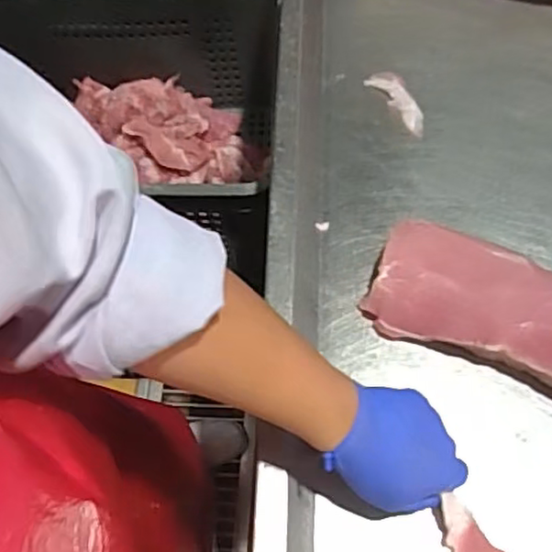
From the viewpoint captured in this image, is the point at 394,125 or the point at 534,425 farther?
the point at 394,125

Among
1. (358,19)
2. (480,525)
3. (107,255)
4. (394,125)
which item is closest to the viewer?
(107,255)

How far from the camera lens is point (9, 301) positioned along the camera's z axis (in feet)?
1.01

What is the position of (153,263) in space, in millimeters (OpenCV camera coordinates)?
(-69, -6, 363)

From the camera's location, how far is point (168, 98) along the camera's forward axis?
1.04 meters

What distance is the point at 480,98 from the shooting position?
0.73 metres

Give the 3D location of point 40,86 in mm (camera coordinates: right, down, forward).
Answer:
(-123, -99, 345)

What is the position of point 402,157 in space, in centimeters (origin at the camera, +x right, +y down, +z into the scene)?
(13.6, -12.6, 68.7)

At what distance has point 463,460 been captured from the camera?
51.9 cm

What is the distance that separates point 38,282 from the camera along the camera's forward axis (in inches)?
12.19

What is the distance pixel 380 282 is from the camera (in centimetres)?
58.5

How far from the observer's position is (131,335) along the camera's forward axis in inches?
14.19

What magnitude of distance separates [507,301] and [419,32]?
0.38 m

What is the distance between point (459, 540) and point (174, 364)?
280 mm

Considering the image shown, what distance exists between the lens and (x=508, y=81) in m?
0.74

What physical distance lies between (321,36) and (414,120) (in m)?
0.16

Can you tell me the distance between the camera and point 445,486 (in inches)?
19.40

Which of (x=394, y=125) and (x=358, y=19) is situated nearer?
(x=394, y=125)

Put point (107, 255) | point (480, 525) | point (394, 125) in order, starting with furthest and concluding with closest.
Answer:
point (394, 125)
point (480, 525)
point (107, 255)

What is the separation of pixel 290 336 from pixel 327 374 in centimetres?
4.0

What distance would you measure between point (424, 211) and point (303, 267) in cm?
14.0

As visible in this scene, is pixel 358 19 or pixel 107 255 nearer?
pixel 107 255

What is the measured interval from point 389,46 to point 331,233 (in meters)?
0.26
